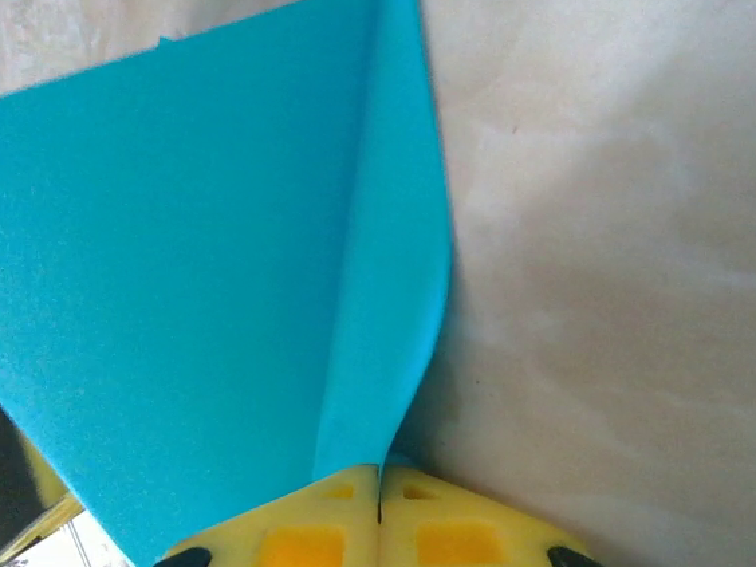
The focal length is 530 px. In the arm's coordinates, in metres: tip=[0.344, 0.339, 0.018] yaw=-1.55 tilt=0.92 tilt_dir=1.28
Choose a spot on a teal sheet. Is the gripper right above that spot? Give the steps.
Teal sheet: at (200, 248)
Going straight down, the gripper lands at: (404, 480)
Gap right in the picture: about -0.023 m
Gap up in the picture: about 0.042 m
Picture right, in the arm's axes = (cos(yaw), sin(yaw)) = (cos(-1.55), sin(-1.55)) = (0.021, -1.000)
Picture up, in the arm's axes = (-sin(yaw), cos(yaw)) = (1.000, 0.021)
Move = gap right * picture right + gap up * picture up = -0.023 * (0.021, -1.000) + 0.042 * (1.000, 0.021) = (0.042, 0.024) m
Goal = tip + move = (0.344, 0.339) + (0.042, 0.024) = (0.386, 0.363) m
Length of the move = sqrt(0.042^2 + 0.024^2) = 0.048 m
Lined up (within 0.02 m)? 0.048 >= 0.02, so no
